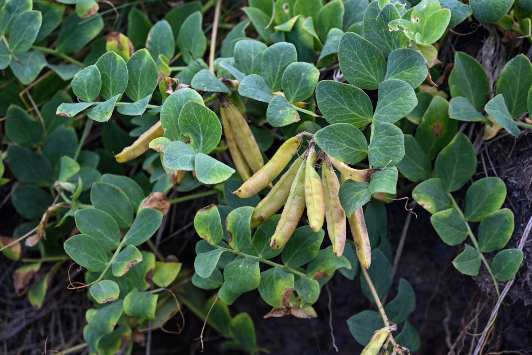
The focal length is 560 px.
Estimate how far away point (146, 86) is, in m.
0.288
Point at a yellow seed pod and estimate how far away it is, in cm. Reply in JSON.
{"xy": [333, 208], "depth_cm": 25.9}
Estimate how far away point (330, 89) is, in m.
0.257
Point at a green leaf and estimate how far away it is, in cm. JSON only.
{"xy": [436, 128], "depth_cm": 30.8}
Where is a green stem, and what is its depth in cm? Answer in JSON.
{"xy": [474, 242], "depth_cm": 29.8}
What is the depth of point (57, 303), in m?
0.411
